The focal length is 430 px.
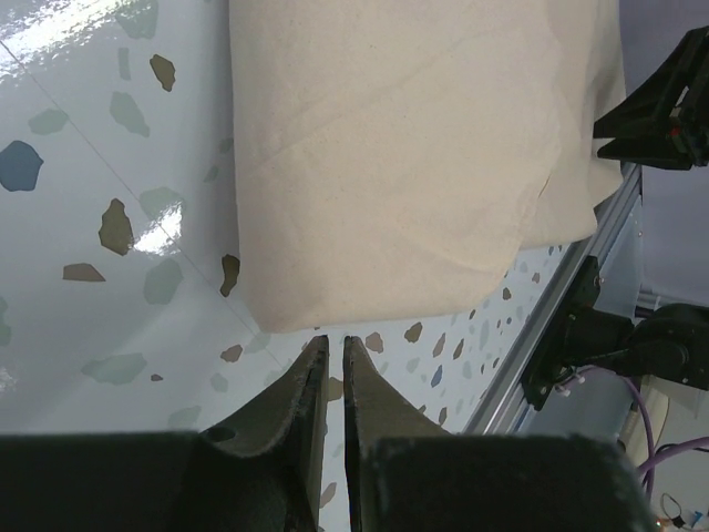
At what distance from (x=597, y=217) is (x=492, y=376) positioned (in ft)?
0.906

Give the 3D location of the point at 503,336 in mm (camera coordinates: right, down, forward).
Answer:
(137, 64, 416)

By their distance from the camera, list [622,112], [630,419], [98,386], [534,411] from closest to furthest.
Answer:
[98,386]
[622,112]
[534,411]
[630,419]

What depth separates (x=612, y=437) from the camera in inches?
32.46

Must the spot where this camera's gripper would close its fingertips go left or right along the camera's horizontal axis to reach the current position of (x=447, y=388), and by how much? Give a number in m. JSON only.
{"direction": "right", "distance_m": 0.079}

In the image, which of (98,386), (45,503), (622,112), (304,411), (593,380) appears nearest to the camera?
(45,503)

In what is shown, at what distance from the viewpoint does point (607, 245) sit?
586 mm

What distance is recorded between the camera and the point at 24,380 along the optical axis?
0.148m

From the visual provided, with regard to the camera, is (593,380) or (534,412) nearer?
(534,412)

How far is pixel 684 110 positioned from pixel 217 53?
0.389m

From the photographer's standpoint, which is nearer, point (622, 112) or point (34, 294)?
point (34, 294)

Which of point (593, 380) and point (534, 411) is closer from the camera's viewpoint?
point (534, 411)

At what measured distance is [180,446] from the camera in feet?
0.108

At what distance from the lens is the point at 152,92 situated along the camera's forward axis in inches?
6.30

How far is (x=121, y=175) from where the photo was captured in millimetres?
158

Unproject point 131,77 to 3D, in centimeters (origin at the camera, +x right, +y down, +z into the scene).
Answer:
(-8.3, -6.9, 15.4)

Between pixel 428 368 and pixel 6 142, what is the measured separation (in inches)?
11.00

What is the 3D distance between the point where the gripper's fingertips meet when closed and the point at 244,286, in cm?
6.4

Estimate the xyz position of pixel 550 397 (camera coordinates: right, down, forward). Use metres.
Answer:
(0.235, 0.159, 0.536)

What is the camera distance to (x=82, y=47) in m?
0.142

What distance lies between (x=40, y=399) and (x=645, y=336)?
0.489m

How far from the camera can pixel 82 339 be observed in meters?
0.159

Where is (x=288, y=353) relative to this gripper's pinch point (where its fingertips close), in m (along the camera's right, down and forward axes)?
(-0.031, 0.020, 0.082)

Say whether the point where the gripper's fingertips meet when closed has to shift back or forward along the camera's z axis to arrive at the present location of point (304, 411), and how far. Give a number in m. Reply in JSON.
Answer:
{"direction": "back", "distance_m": 0.064}

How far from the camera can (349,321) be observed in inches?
7.54

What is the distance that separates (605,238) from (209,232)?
556 mm

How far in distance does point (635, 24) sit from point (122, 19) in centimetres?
55.7
